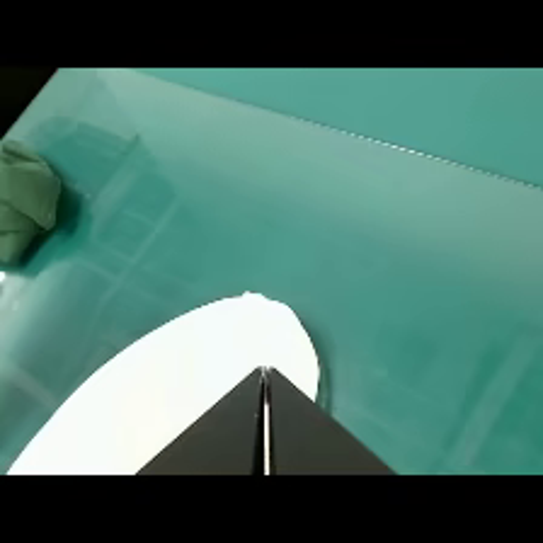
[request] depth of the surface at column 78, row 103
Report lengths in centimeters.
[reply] 86.8 centimeters.
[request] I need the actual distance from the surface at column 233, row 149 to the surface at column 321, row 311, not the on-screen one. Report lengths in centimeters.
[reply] 26.9 centimeters.
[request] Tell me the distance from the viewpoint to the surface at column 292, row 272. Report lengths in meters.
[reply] 0.639 meters.
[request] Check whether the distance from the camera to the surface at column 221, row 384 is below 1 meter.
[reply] Yes.
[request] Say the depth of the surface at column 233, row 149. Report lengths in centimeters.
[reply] 74.0 centimeters.
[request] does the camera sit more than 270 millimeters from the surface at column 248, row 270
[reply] Yes.
